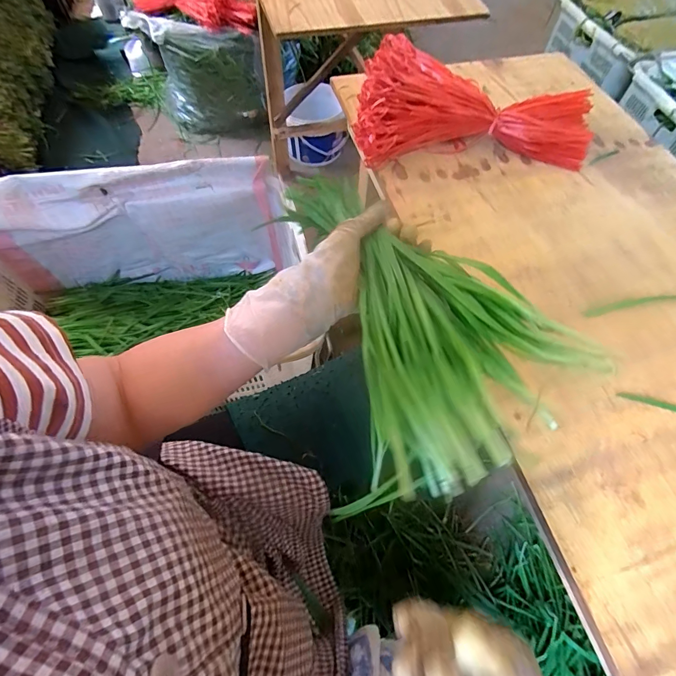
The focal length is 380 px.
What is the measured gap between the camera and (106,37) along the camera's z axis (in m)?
1.838

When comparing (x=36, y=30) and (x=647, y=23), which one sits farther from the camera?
(x=36, y=30)

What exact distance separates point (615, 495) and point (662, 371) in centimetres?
15.5

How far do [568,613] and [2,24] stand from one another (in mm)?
2528

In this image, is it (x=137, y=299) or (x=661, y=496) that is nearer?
(x=661, y=496)

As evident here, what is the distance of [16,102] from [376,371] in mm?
1712

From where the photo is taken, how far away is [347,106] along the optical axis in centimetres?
62.1

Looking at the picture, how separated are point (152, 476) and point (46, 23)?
89.74 inches

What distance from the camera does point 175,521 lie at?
25.1 cm

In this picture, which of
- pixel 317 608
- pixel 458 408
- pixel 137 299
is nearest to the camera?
pixel 458 408

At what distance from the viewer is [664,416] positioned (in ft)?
1.223

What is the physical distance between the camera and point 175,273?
1042 mm

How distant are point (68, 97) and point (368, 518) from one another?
200.4 cm

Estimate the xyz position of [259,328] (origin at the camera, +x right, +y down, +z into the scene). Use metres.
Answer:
(-0.067, -0.008, 0.322)

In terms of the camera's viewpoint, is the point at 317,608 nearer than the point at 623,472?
No

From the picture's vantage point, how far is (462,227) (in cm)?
48.8

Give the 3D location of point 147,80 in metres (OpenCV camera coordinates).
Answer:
(-0.829, -1.118, 1.655)

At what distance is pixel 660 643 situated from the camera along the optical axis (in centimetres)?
28.8

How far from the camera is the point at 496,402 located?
0.367 metres

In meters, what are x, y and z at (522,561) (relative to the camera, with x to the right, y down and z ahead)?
(0.404, 0.488, 0.832)

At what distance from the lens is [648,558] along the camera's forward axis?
31.5 centimetres

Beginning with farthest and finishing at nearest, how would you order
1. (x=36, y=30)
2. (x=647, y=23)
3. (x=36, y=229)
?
(x=36, y=30) > (x=647, y=23) > (x=36, y=229)

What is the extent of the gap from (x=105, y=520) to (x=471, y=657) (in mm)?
201
